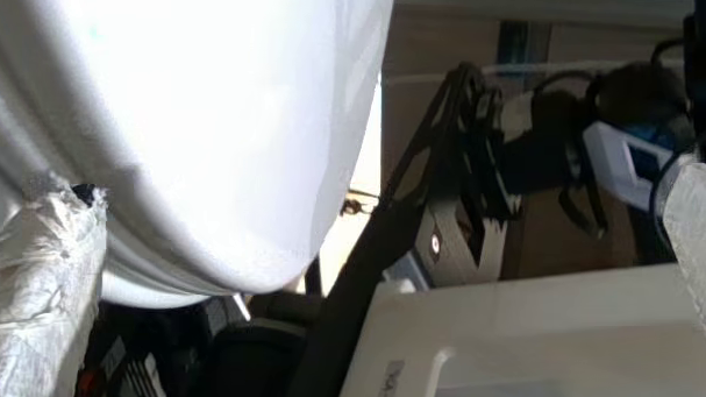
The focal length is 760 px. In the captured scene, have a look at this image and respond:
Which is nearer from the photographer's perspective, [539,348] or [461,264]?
[539,348]

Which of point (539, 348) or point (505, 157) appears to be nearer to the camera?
point (539, 348)

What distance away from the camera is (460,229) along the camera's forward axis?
0.621 meters

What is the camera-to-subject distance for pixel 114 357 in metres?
0.531

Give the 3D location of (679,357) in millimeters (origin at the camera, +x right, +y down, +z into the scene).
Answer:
(163, 80, 382)

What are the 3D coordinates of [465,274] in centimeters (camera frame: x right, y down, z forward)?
(8.9, 6.1, 60.6)

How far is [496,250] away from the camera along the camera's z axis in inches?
27.03

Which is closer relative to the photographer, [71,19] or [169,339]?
[71,19]

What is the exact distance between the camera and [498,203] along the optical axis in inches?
26.93

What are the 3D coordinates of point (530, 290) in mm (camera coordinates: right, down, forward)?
(104, 54, 447)

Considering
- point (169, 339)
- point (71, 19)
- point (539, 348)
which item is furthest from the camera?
point (169, 339)

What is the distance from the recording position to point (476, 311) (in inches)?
17.84

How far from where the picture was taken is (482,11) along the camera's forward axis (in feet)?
4.419

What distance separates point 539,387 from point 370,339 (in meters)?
0.103

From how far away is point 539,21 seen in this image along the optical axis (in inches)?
53.38

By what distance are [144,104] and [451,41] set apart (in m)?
1.268

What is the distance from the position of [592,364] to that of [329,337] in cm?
16.1

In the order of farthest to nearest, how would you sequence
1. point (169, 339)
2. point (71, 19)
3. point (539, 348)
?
point (169, 339), point (539, 348), point (71, 19)

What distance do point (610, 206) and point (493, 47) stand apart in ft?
2.485

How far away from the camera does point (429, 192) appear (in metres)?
0.581

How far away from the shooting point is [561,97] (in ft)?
2.200

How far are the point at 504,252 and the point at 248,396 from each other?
31.1 cm

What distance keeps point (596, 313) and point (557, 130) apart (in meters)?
0.269
